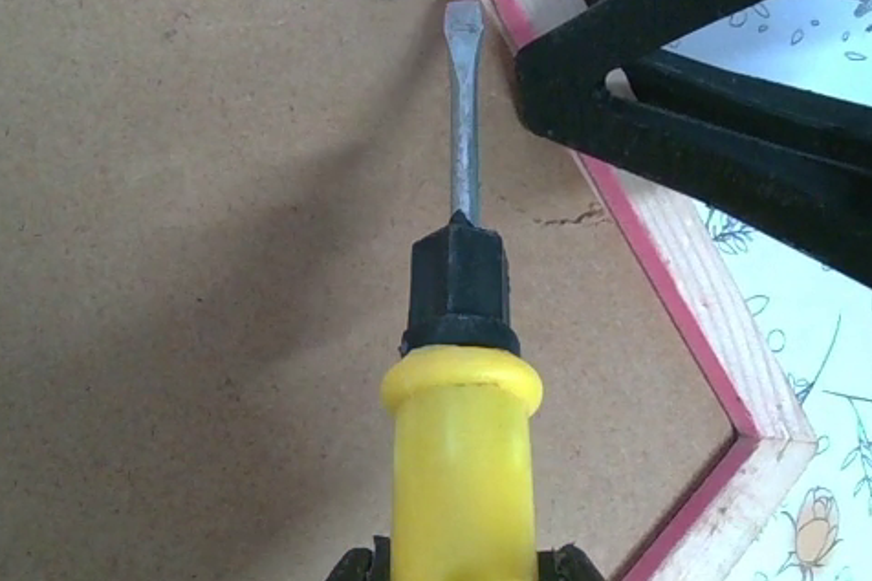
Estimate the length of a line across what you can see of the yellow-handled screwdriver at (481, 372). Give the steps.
Physical size ≈ 1.7 cm
Edge pixels: (389, 372), (535, 372)
Apparent size = 535 − 389 = 146 px
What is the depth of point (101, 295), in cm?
10.5
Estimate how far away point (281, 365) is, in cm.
11.7
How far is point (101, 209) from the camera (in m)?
0.105
